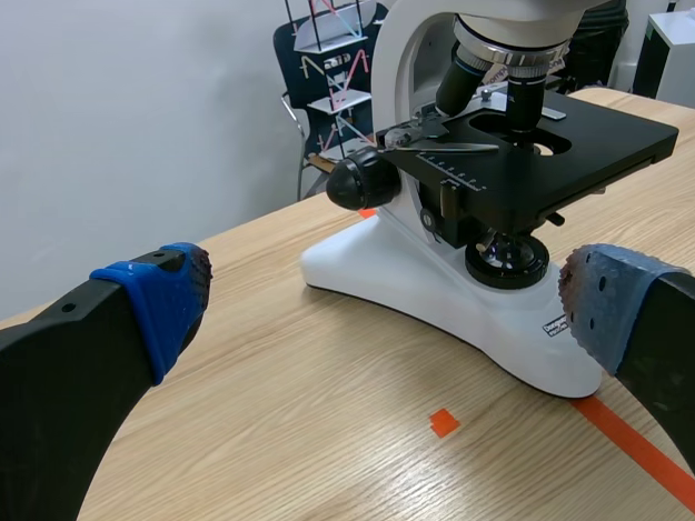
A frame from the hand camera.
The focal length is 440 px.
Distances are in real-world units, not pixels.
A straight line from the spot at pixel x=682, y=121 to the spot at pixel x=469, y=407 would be 24.3 in long.
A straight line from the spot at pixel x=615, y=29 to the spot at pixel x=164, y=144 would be 88.2 in long.
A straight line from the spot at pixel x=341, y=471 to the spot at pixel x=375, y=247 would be 8.0 in long.
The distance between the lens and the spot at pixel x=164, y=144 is 50.8 in.
